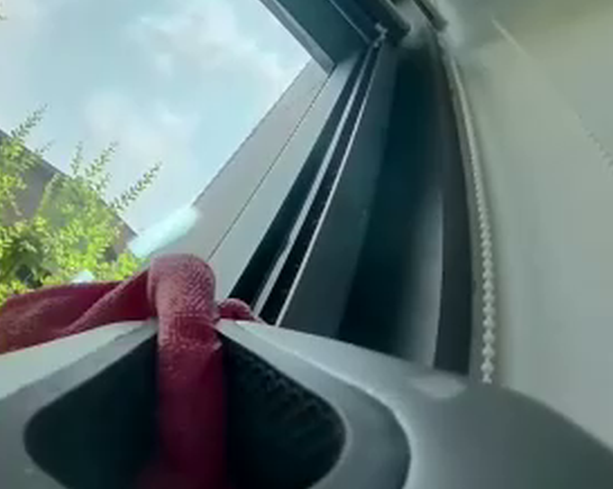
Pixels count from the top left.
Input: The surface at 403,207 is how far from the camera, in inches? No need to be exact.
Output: 8
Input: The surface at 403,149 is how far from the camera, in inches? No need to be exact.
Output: 10
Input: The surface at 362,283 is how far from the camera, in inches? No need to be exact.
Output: 7
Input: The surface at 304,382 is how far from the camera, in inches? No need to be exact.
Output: 3
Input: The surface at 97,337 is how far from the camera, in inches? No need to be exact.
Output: 3
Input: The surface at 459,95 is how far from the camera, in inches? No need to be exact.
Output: 12
